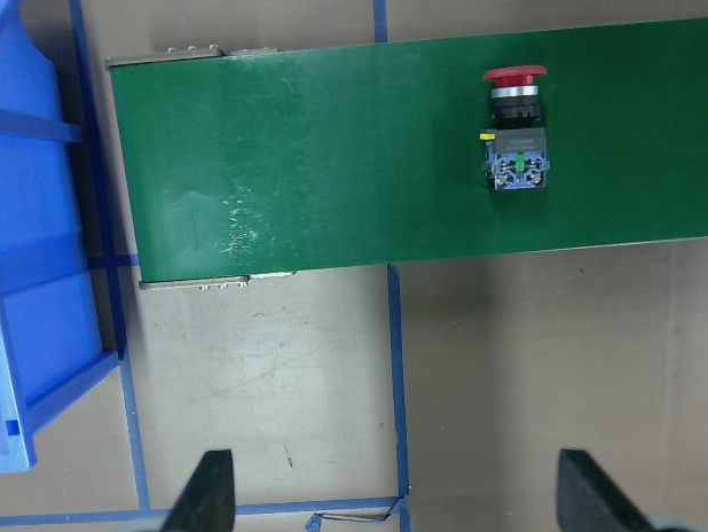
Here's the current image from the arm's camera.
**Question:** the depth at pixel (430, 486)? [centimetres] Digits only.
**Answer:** 48.2

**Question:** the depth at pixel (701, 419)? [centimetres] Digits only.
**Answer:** 47.0

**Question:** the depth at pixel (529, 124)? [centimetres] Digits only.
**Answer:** 35.9

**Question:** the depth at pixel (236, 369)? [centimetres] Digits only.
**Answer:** 46.6

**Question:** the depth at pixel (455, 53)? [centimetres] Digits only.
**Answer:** 36.0

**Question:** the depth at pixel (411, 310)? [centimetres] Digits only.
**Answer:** 45.6

